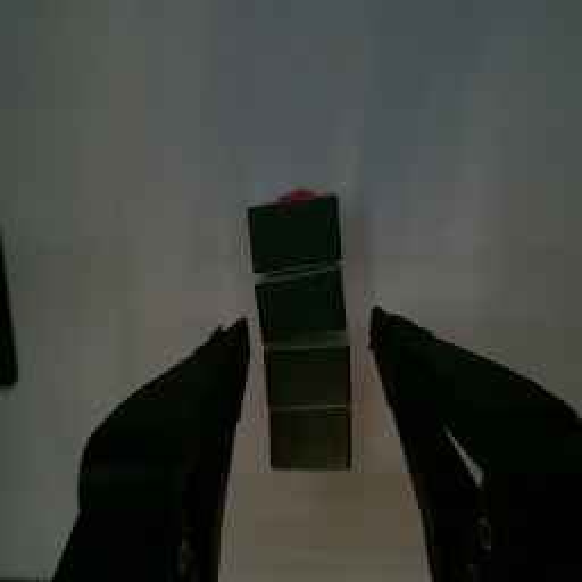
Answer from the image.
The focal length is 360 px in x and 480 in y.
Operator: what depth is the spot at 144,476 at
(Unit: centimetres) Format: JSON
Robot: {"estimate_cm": 7.0}
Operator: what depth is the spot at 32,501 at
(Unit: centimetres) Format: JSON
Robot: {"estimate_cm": 25.3}
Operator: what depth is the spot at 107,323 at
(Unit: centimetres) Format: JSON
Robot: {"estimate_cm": 23.0}
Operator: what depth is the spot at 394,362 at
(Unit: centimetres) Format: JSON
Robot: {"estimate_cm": 12.2}
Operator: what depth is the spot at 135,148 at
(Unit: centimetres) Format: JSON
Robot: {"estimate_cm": 21.2}
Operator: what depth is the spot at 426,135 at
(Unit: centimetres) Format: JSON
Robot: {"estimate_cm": 19.6}
